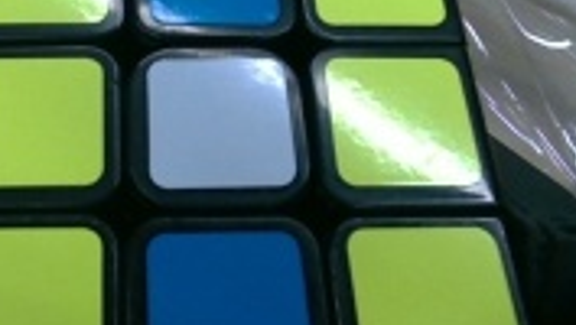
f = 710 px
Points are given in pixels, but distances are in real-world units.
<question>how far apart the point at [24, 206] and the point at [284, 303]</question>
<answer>Around 2.4 cm.</answer>
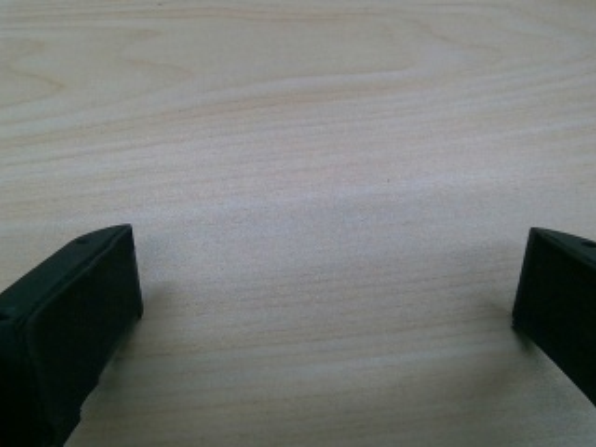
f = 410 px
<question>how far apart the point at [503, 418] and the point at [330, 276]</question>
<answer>Around 5.0 cm.</answer>
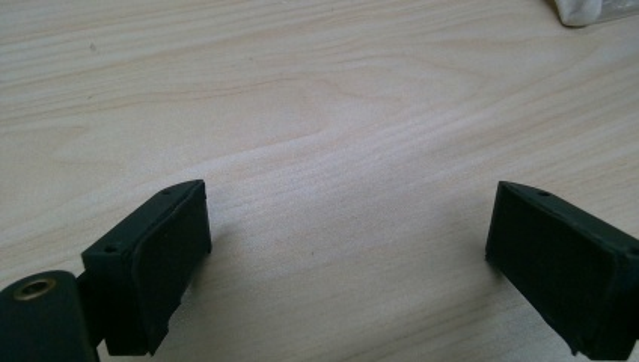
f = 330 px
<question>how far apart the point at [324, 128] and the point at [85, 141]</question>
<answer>Around 9.0 cm.</answer>
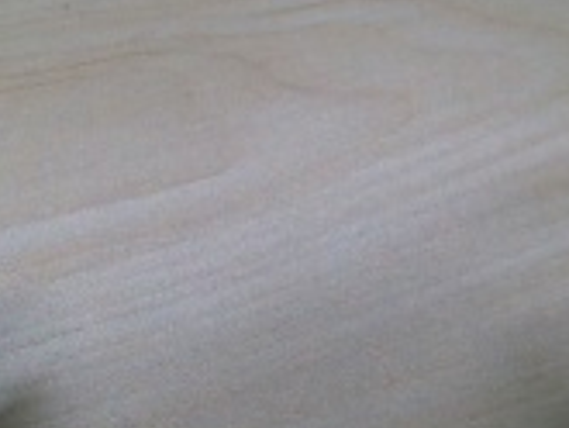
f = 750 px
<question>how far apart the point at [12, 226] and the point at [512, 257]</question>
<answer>Around 7.9 cm.</answer>
